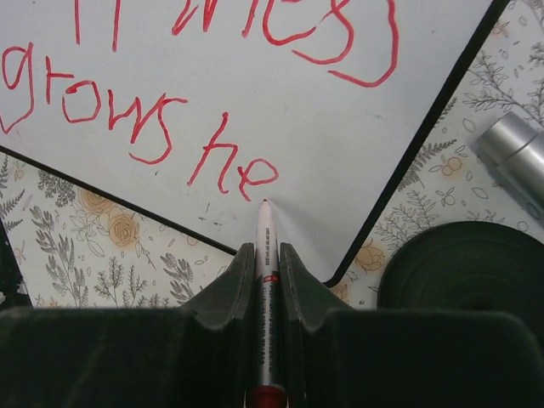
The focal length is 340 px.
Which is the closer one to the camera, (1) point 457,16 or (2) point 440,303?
(1) point 457,16

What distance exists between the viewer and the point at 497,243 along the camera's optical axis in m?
0.20

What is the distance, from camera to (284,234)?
0.710 feet

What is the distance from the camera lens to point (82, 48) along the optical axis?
0.631 ft

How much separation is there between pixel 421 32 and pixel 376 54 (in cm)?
1.9

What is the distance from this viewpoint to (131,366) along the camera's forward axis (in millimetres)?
31

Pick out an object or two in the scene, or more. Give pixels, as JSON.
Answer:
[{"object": "marker", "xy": [266, 280]}]

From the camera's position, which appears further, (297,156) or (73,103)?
(73,103)

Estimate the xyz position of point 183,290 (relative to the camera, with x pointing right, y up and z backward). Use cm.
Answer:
(-7.0, -6.5, -26.2)

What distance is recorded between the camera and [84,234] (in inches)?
11.34

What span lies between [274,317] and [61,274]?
10.73 inches

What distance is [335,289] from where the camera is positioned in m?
0.23

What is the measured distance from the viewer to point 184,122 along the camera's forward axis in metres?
0.20

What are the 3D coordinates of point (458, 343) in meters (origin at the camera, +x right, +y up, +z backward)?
(0.018, -0.013, -0.032)

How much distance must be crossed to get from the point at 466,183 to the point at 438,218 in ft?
0.10

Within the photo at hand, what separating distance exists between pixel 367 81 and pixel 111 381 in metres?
0.16

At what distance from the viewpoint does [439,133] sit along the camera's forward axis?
0.22 m

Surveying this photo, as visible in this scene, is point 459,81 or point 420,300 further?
point 420,300
